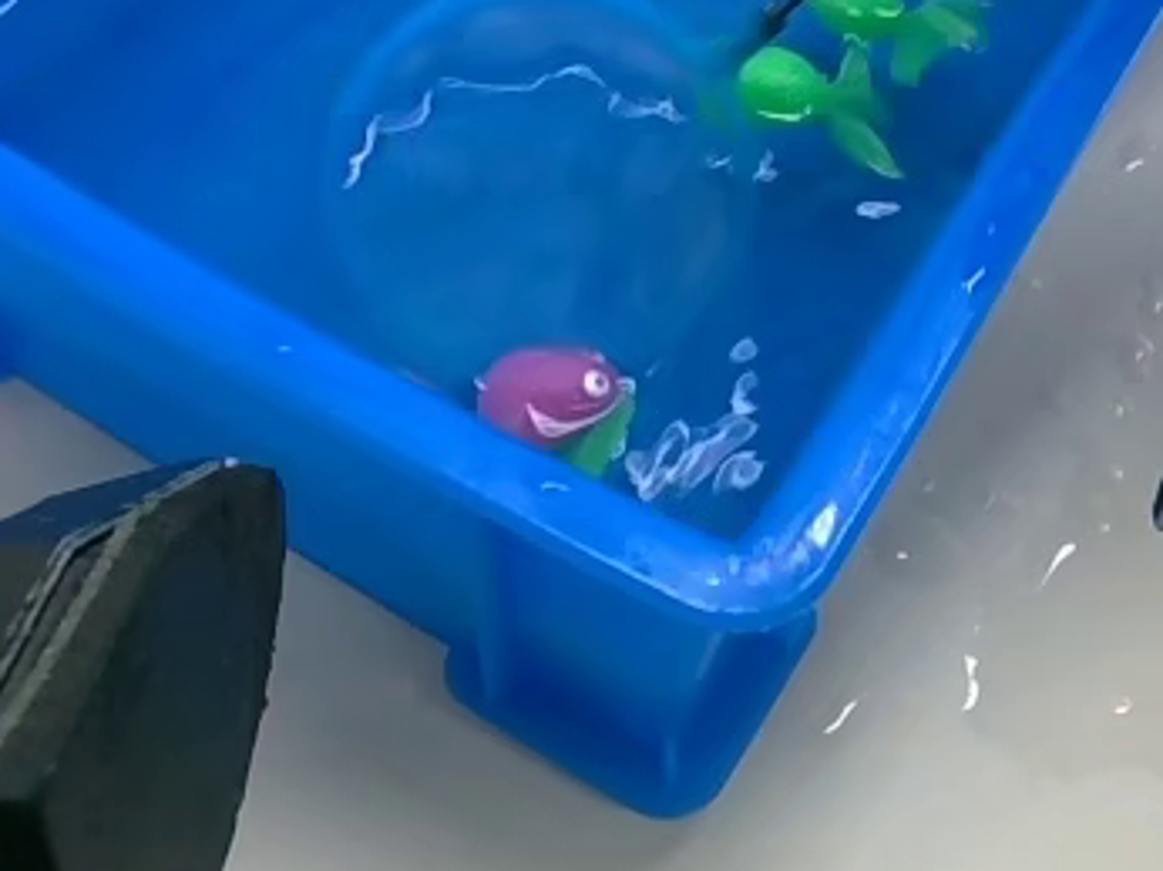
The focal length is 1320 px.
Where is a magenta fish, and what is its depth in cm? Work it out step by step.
Location: (542, 395)
Endpoints: (507, 354), (590, 428)
Span in the image = √((590 - 507)² + (428 - 354)²) = 111 px
True span ≈ 1.8 cm
Depth = focal length × true span / span in the image = 1320 × 1.8 / 111 = 21.4 cm
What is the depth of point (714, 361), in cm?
23.6
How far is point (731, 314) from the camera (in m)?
0.238
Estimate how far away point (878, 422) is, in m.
0.157
